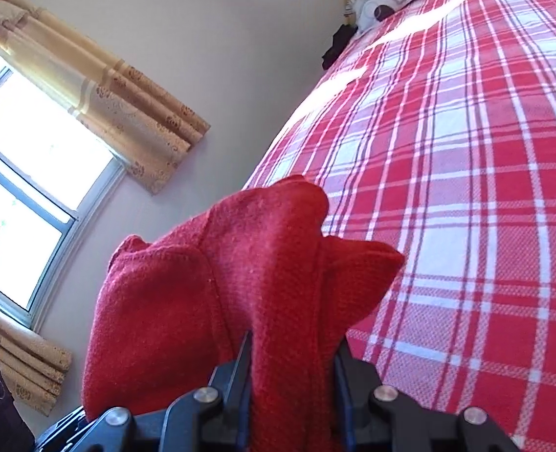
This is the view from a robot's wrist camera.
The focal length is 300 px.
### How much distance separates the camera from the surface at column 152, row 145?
1228 millimeters

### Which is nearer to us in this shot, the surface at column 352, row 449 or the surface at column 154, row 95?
the surface at column 352, row 449

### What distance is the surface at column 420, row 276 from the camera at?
206 millimeters

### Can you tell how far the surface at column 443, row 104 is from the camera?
309 millimeters

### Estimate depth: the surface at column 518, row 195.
173 millimeters

